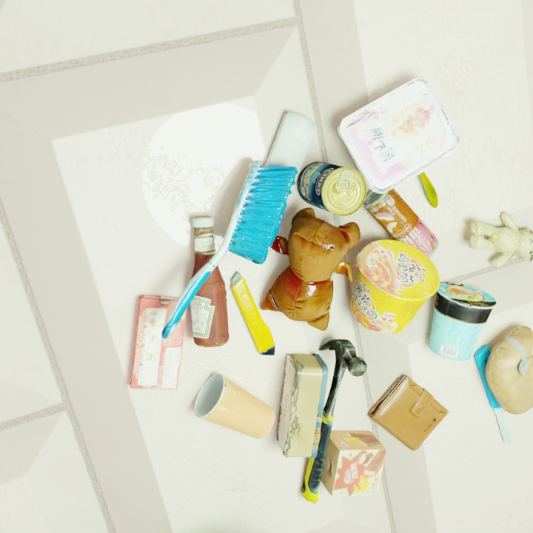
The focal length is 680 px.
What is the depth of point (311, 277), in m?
1.035
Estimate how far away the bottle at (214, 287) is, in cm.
107.9
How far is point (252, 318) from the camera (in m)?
1.133
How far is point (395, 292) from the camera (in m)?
1.086
